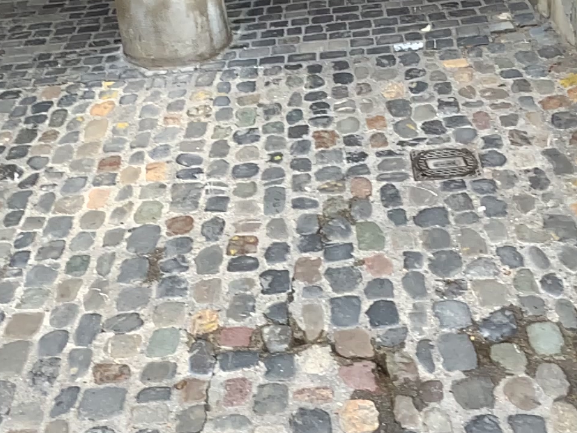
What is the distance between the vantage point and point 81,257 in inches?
110

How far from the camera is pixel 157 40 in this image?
3793 mm

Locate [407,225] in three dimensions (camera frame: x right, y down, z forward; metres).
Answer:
(0.33, 0.03, 2.75)

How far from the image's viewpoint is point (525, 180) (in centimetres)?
288

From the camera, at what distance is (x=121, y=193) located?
3067 mm

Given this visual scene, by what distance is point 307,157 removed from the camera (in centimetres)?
313

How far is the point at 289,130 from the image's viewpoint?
10.8 feet

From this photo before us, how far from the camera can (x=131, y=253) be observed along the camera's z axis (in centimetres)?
278

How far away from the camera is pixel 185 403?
7.30 ft

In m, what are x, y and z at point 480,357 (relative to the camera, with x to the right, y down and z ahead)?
(0.44, 0.32, 2.27)

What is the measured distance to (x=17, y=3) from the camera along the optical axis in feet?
15.4

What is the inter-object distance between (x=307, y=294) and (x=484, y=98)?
1.16m

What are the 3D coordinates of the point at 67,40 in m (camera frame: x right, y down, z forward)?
(-0.97, -0.78, 4.20)
